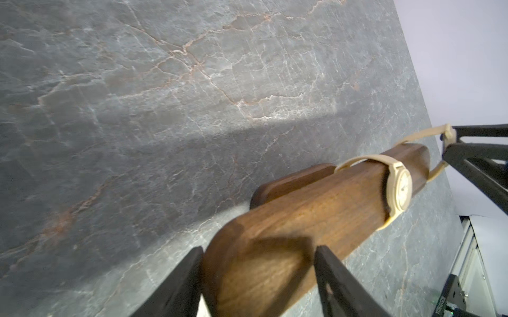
Q1. am I lined up on the cream watch to within 40 millimetres
Return a boolean.
A1. false

Q2. Robot self-check: advance 91 millimetres in gripper direction; still short of the cream watch? Return a boolean.
A2. false

